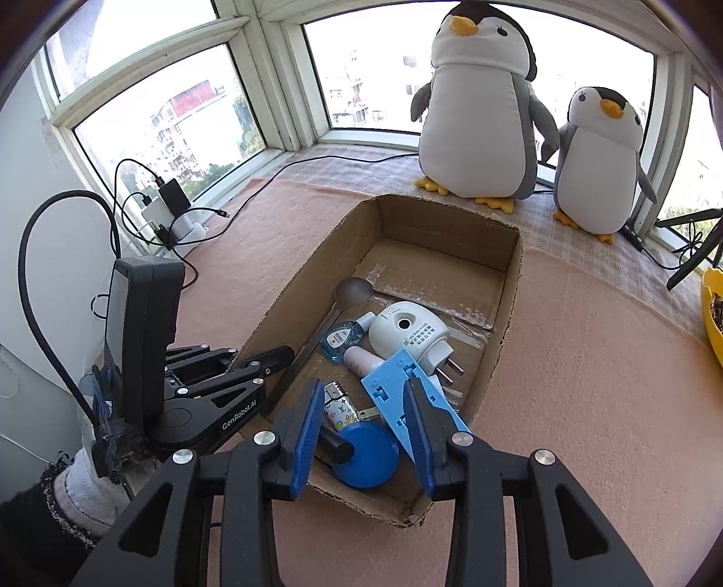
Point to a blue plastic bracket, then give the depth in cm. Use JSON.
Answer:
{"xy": [393, 375], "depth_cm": 17.1}

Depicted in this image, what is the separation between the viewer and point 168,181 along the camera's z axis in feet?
1.14

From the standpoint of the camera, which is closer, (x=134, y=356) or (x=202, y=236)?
(x=134, y=356)

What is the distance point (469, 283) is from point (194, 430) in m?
0.26

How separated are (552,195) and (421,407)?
0.43 m

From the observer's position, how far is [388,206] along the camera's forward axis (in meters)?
0.29

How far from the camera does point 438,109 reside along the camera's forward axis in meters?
0.28

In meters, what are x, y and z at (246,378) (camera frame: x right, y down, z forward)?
(-0.076, 0.042, 0.170)

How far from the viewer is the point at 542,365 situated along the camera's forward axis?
0.695ft

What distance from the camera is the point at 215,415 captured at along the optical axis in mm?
124

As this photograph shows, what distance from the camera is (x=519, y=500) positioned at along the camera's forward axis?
60mm

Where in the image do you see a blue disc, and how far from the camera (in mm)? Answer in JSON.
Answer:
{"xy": [366, 451], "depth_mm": 174}

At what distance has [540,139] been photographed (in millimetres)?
273

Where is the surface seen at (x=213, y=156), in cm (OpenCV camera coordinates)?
(-31.6, -33.3, 46.2)

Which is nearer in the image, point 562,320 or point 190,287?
point 562,320

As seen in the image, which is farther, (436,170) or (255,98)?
(255,98)

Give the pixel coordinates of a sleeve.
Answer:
[54, 510]

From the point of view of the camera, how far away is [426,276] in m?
0.28

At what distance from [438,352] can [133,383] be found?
185mm

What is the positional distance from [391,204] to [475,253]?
0.10 metres
